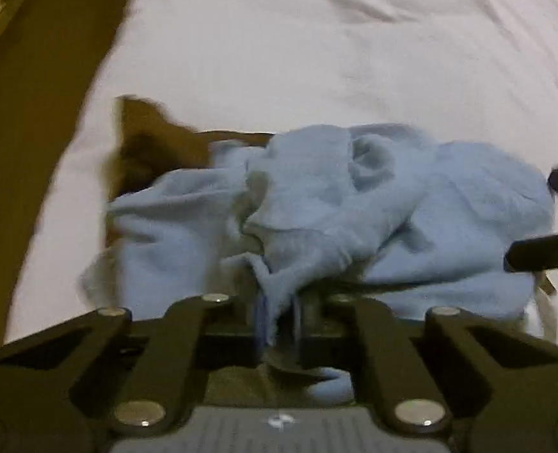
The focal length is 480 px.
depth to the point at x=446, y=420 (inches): 2.5
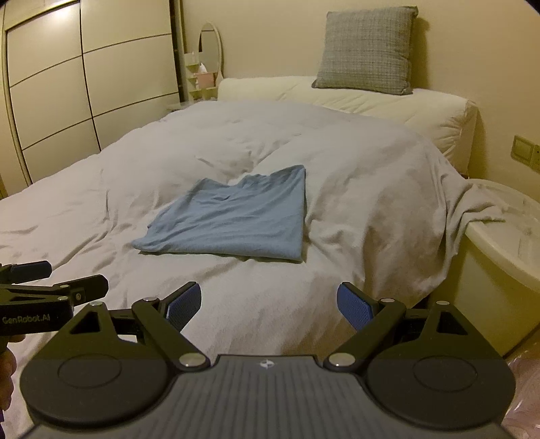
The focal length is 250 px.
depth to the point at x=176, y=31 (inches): 73.7
